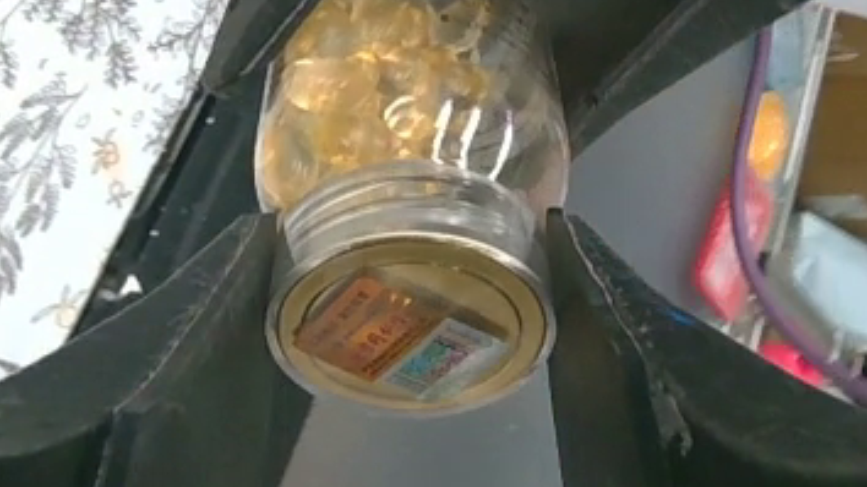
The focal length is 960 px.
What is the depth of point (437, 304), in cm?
12.5
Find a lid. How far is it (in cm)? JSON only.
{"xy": [417, 324], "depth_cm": 12.7}
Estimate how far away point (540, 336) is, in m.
0.128
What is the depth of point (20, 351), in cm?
35.4
